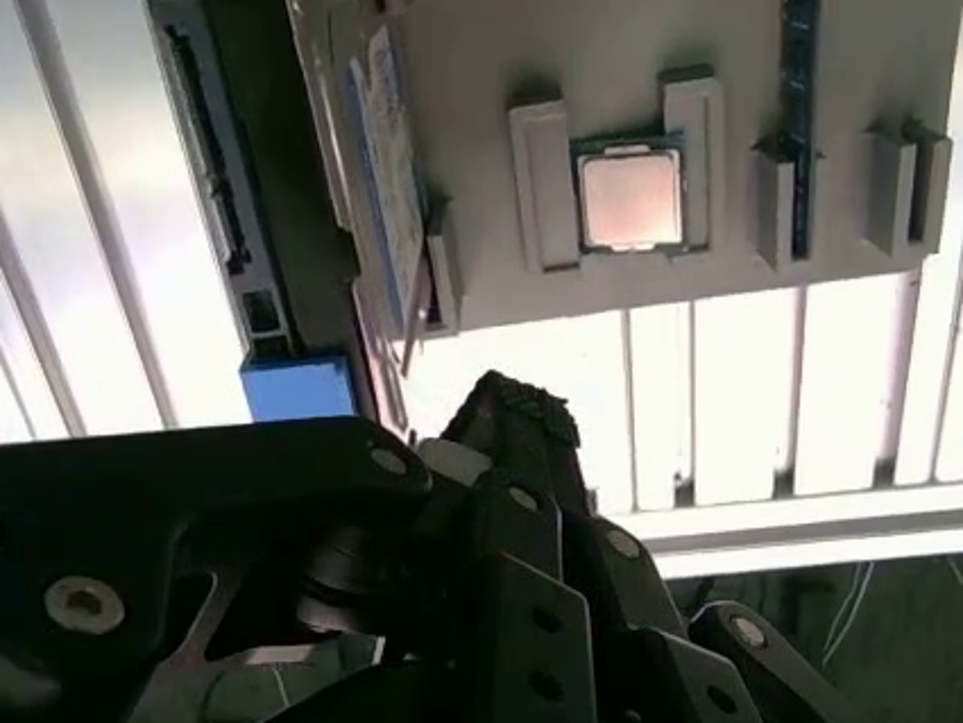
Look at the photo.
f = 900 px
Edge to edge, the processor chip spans 3.2 centimeters.
